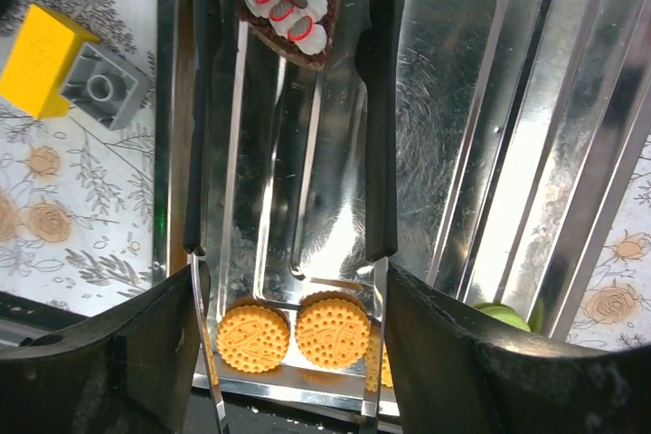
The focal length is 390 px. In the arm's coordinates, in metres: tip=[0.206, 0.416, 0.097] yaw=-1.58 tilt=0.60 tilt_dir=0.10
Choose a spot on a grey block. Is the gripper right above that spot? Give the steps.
Grey block: pixel (106, 86)
Where the gripper would land: (305, 211)
Offset right in the picture: about -0.107 m
Offset up in the picture: about 0.071 m
Picture right, in the arm's axes = (cos(yaw), sin(yaw)) = (cos(-1.58), sin(-1.58)) = (-0.009, -1.000)
Picture up, in the arm's axes = (-sin(yaw), cos(yaw)) = (1.000, -0.009)
Move = offset right * picture right + offset up * picture up = -0.107 * (-0.009, -1.000) + 0.071 * (1.000, -0.009) = (0.072, 0.106) m
Target = tip + move = (0.206, 0.416) + (0.072, 0.106) = (0.278, 0.522) m
Distance to move = sqrt(0.072^2 + 0.106^2) = 0.128 m
Lined up (within 0.02 m)? 0.128 >= 0.02, so no
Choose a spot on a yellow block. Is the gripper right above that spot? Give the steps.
Yellow block: pixel (52, 36)
Where the gripper would land: (305, 211)
Offset right in the picture: about -0.122 m
Offset up in the picture: about 0.094 m
Picture right, in the arm's axes = (cos(yaw), sin(yaw)) = (cos(-1.58), sin(-1.58)) = (-0.009, -1.000)
Picture up, in the arm's axes = (-sin(yaw), cos(yaw)) = (1.000, -0.009)
Move = offset right * picture right + offset up * picture up = -0.122 * (-0.009, -1.000) + 0.094 * (1.000, -0.009) = (0.095, 0.121) m
Target = tip + move = (0.206, 0.416) + (0.095, 0.121) = (0.301, 0.537) m
Distance to move = sqrt(0.095^2 + 0.121^2) = 0.154 m
Lined up (within 0.02 m)? 0.154 >= 0.02, so no
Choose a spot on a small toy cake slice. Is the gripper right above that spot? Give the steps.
Small toy cake slice: pixel (292, 24)
Where the gripper would land: (305, 211)
Offset right in the picture: about -0.004 m
Offset up in the picture: about 0.094 m
Picture right, in the arm's axes = (cos(yaw), sin(yaw)) = (cos(-1.58), sin(-1.58)) = (-0.009, -1.000)
Picture up, in the arm's axes = (-sin(yaw), cos(yaw)) = (1.000, -0.009)
Move = offset right * picture right + offset up * picture up = -0.004 * (-0.009, -1.000) + 0.094 * (1.000, -0.009) = (0.094, 0.003) m
Target = tip + move = (0.206, 0.416) + (0.094, 0.003) = (0.300, 0.419) m
Distance to move = sqrt(0.094^2 + 0.003^2) = 0.094 m
Lined up (within 0.02 m)? 0.094 >= 0.02, so no
